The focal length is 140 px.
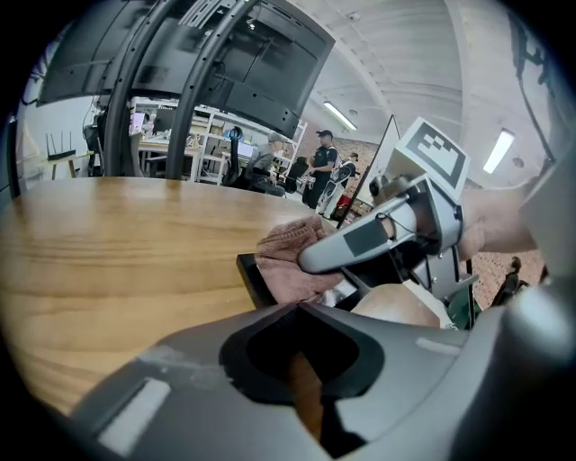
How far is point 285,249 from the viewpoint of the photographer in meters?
0.12

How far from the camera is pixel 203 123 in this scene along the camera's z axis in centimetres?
181.4

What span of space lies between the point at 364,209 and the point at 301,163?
1.80 m

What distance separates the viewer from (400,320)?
0.497 ft

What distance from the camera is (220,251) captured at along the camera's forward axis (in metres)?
0.16

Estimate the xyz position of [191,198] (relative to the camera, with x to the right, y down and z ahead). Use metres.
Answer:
(-0.209, -0.075, 0.248)

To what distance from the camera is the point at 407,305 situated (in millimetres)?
189

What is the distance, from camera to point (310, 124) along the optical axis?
327.6 centimetres

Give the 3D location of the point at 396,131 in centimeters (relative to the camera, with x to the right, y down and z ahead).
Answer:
(106.2, -102.4, 94.9)

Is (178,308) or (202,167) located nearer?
(178,308)

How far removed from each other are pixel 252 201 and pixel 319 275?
30.6cm

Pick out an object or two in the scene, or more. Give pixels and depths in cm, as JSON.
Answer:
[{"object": "cloth", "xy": [291, 260], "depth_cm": 12.3}]

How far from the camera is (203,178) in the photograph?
2435 millimetres

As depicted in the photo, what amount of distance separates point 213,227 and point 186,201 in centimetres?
11.1

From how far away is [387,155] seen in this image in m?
1.09

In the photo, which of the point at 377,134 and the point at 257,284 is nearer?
the point at 257,284

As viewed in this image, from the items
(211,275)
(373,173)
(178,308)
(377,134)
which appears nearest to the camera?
(178,308)

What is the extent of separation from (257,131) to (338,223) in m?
3.00
